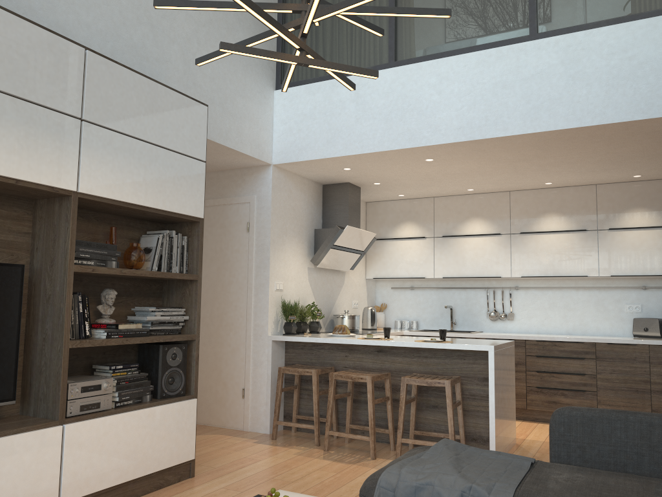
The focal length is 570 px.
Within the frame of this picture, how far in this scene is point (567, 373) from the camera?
558cm

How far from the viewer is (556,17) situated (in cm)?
423

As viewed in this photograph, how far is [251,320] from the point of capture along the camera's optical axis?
17.0 feet

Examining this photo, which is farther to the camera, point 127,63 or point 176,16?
point 176,16

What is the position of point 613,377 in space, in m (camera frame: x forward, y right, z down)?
(5.40, 2.67, 1.22)

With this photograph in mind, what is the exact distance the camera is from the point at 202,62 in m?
2.43

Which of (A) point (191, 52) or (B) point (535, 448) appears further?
(B) point (535, 448)

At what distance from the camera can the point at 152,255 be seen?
362cm

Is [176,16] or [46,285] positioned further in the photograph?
[176,16]

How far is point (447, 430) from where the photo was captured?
14.8ft

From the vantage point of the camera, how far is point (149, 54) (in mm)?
3951

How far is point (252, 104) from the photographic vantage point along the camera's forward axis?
16.4 feet

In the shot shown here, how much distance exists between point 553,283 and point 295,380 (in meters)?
3.09

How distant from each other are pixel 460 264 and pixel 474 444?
2479mm

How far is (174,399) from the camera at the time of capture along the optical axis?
3.59 m

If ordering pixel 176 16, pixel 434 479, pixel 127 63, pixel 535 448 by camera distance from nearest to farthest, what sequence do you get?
pixel 434 479, pixel 127 63, pixel 176 16, pixel 535 448

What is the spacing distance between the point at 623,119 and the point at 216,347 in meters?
3.83

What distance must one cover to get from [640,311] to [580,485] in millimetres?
4156

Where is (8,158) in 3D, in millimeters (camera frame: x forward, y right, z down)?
(2667, -1502, -420)

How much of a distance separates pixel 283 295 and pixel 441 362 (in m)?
1.60

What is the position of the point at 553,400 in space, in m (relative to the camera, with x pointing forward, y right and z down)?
(5.63, 2.19, 1.49)

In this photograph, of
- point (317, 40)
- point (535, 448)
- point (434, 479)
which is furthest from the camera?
point (317, 40)

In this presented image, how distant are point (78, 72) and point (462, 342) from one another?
3.23 metres
